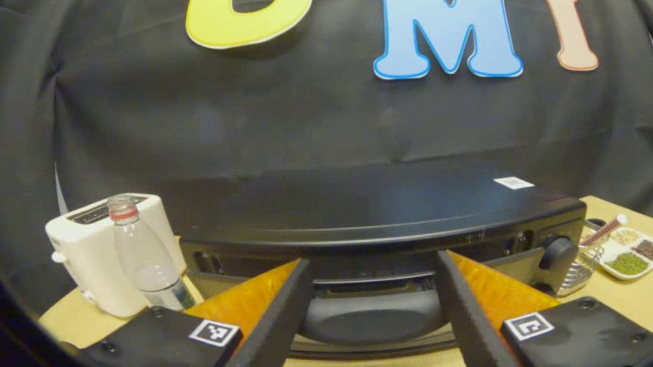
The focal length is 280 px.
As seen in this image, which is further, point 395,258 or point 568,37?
point 568,37

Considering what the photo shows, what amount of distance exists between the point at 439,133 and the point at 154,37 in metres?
0.729

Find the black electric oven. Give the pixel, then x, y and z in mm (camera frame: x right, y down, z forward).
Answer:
[382,220], at (43, 35, 214)

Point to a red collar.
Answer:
(124, 215)

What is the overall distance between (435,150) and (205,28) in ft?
1.969

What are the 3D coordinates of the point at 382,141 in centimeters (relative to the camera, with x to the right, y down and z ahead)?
(11.2, -9.7, 54.0)

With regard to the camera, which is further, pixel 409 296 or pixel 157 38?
pixel 157 38

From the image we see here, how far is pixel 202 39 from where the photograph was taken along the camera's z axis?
0.487m

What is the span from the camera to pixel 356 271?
0.621 feet

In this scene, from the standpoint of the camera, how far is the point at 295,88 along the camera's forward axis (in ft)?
1.684

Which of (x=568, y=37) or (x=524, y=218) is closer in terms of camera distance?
(x=524, y=218)

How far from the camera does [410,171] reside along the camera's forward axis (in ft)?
1.155

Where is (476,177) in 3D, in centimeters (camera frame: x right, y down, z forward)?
(17.3, -0.2, 28.5)

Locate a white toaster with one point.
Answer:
(90, 255)

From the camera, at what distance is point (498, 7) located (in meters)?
0.430

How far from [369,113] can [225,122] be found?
302mm

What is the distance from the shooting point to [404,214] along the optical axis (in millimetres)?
219

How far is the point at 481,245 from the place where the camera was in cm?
18.3

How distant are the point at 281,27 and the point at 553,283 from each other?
0.646m

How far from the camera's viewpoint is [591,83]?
44.7cm
